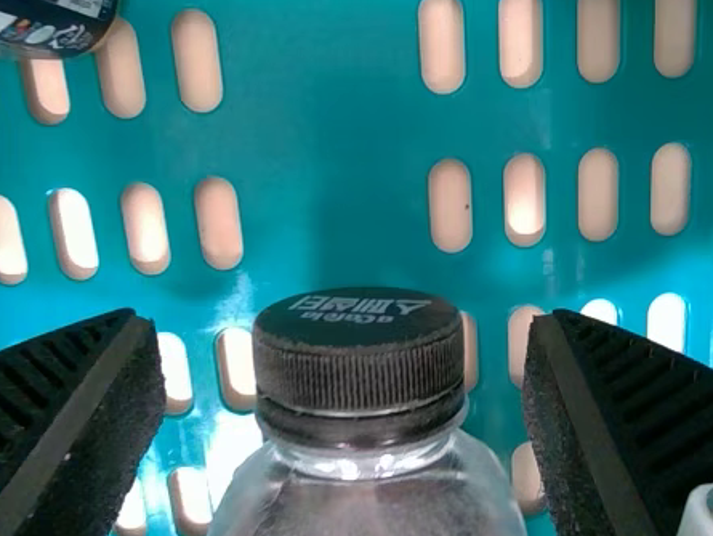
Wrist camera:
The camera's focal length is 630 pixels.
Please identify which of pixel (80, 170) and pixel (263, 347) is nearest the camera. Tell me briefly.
Looks like pixel (263, 347).

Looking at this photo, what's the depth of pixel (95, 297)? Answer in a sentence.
Its depth is about 15.8 centimeters.

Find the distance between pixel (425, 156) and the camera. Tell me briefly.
Roughly 14.9 centimeters.

